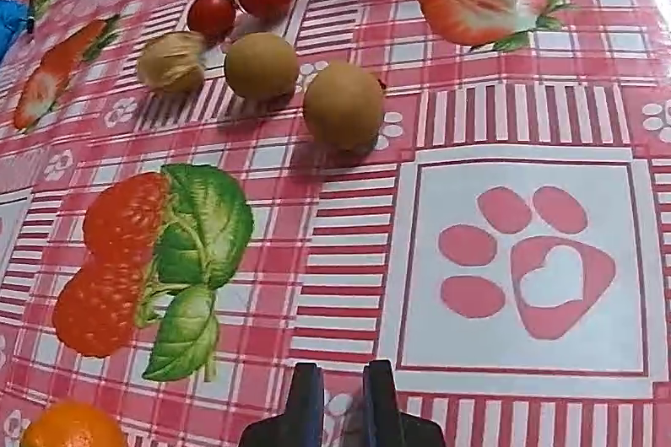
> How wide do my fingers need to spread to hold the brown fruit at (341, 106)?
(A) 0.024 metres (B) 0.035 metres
A
